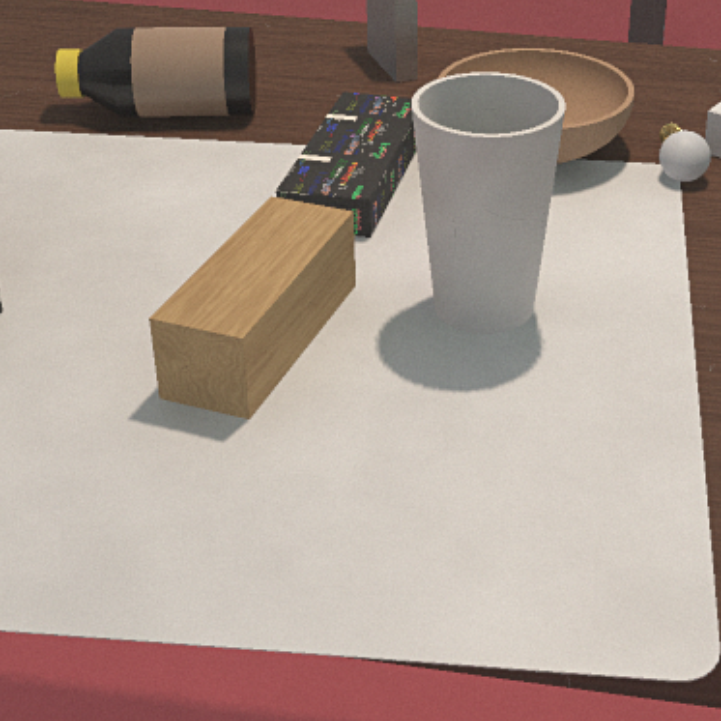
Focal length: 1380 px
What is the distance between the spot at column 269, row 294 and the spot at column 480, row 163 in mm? 111 mm
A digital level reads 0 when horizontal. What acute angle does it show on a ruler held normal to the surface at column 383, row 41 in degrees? 0°
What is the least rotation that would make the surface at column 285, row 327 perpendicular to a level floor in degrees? 0°
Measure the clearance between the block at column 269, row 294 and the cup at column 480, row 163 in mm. 39 mm
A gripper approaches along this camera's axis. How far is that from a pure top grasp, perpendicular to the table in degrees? 55°
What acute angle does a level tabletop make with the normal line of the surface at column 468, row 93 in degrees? 6°
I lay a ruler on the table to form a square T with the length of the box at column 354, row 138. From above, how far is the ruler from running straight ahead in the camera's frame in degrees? 75°
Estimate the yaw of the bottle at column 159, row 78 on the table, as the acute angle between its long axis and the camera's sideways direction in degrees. 0°
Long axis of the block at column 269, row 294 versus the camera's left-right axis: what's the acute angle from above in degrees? 67°
